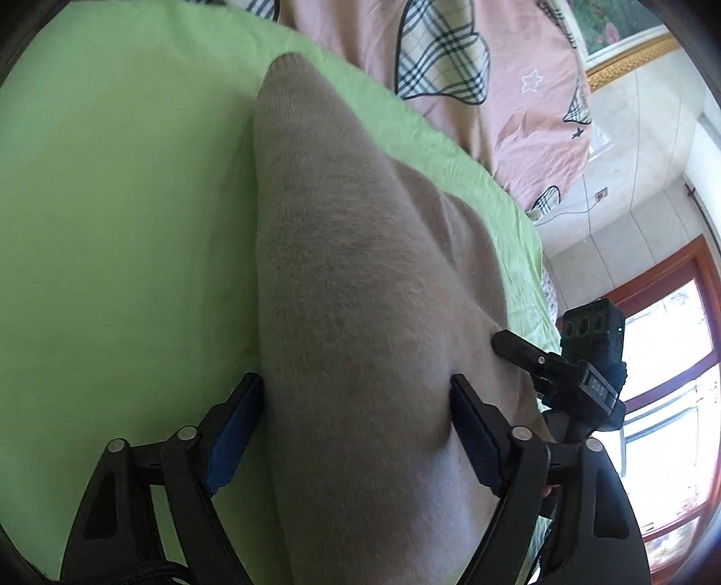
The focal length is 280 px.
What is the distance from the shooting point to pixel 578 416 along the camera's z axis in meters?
0.132

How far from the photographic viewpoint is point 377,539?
0.062m

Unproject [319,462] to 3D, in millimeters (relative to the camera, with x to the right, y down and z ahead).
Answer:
(-12, 50, 76)

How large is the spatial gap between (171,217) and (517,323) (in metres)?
0.436

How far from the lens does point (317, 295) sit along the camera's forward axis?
0.304ft

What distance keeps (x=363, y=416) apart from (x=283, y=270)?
0.058 meters

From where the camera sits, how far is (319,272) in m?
0.095

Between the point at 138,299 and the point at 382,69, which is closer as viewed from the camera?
the point at 138,299

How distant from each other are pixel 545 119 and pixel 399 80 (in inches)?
14.50

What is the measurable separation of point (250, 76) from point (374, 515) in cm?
26.8

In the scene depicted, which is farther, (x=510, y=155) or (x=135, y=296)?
(x=510, y=155)

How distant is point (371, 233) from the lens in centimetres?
10.1

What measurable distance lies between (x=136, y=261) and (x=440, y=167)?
36.7cm

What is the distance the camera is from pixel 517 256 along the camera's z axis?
514mm

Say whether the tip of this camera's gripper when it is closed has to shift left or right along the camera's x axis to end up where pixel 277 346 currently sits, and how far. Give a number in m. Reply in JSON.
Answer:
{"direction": "left", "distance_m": 0.028}

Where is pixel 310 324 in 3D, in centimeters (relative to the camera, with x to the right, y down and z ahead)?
(-1.5, 0.7, 9.1)

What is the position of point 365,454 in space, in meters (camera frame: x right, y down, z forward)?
(0.003, 0.046, 0.074)

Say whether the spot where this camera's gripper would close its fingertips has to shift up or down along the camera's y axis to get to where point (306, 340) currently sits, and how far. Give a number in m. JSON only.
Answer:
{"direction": "up", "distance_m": 0.022}

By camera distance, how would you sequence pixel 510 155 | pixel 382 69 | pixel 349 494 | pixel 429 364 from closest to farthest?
pixel 349 494, pixel 429 364, pixel 382 69, pixel 510 155

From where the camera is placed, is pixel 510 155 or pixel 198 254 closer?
pixel 198 254

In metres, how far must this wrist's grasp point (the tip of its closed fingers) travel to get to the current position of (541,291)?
0.665

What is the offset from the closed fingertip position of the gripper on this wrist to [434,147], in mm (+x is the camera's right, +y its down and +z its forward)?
(109, -250, 203)

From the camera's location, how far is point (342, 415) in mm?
80

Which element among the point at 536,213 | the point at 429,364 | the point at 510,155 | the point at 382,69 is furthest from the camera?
the point at 536,213

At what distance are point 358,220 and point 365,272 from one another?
0.022m

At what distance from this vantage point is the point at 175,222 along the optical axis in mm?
96

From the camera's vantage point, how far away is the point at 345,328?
0.289ft
